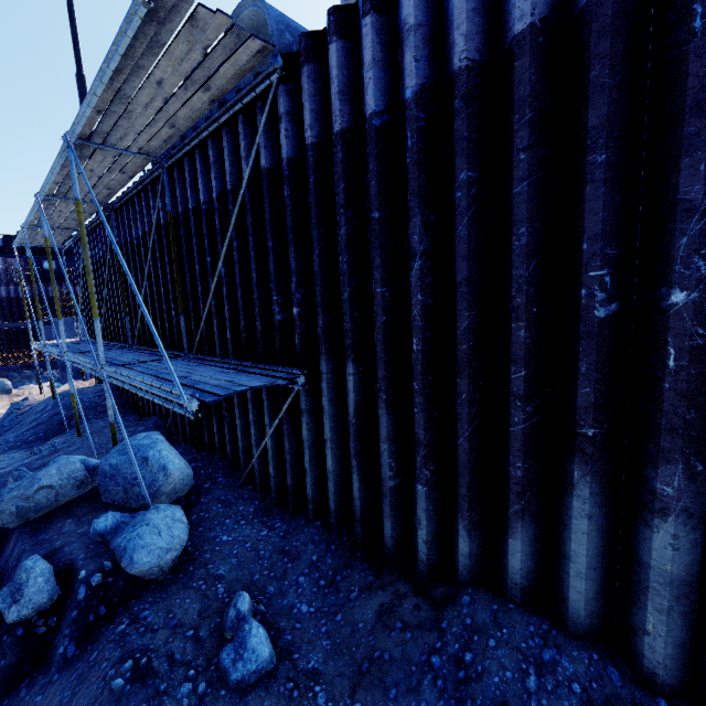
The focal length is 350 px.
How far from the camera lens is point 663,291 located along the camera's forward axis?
2.34 metres

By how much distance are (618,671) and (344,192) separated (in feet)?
16.5

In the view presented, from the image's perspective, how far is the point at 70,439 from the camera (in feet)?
31.0

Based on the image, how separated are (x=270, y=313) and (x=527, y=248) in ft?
12.8

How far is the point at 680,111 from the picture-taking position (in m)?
2.17

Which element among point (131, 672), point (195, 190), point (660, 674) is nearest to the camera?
point (660, 674)

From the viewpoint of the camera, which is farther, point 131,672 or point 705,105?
point 131,672

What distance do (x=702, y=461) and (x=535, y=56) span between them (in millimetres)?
3124

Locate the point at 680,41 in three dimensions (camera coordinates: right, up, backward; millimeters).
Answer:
(1983, 1890, -2141)

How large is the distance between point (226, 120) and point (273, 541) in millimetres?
6505

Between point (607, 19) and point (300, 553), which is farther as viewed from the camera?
point (300, 553)

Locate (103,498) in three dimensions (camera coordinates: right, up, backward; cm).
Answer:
(-434, -252, -613)

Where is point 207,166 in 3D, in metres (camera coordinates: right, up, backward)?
(-2.58, 3.33, -6.28)

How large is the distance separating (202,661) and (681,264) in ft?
17.6

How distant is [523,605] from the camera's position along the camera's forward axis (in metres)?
3.30

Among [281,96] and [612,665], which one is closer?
[612,665]

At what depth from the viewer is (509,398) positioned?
3121 millimetres

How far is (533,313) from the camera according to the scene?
2.92 m

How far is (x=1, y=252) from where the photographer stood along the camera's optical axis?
114 feet

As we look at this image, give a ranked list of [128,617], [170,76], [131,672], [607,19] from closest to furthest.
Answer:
1. [607,19]
2. [131,672]
3. [128,617]
4. [170,76]

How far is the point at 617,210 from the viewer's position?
2.47 metres

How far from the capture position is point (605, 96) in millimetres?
2379

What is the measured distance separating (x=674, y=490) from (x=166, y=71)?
675 cm
